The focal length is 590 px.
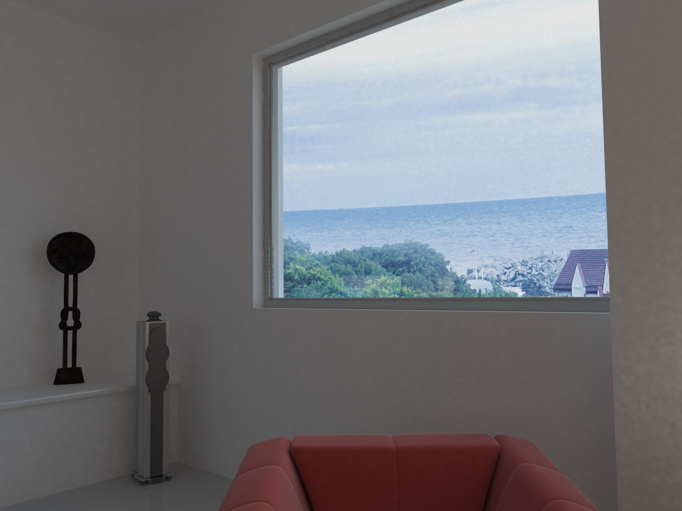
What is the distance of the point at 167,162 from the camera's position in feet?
15.9

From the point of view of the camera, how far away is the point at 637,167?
7.67 ft

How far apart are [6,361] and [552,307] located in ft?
12.3

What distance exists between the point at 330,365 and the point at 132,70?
325 cm

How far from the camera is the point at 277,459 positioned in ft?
6.88

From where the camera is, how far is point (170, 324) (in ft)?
15.5

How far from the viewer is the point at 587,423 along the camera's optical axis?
261 centimetres

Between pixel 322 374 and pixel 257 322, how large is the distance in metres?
0.67

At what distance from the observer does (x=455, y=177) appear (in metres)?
3.24

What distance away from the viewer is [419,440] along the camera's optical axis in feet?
7.44

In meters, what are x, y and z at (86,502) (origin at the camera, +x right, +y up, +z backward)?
(-1.61, -1.56, -3.72)

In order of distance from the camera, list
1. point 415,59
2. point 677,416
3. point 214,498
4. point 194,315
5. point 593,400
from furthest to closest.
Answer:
point 194,315 → point 214,498 → point 415,59 → point 593,400 → point 677,416

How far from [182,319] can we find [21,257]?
1.25 metres

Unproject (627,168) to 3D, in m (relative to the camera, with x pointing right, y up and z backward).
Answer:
(1.15, 0.35, -2.36)

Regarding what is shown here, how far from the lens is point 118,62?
504 centimetres

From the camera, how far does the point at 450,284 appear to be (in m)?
3.23

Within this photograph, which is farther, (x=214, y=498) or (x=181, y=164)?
(x=181, y=164)

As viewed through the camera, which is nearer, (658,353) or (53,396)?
(658,353)

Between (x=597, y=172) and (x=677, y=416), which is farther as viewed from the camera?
(x=597, y=172)

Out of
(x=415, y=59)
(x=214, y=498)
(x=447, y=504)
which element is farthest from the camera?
(x=214, y=498)

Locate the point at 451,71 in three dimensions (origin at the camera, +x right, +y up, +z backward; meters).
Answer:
(0.62, 1.02, -3.28)

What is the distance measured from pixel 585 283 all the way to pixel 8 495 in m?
3.61

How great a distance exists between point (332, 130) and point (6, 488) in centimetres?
304
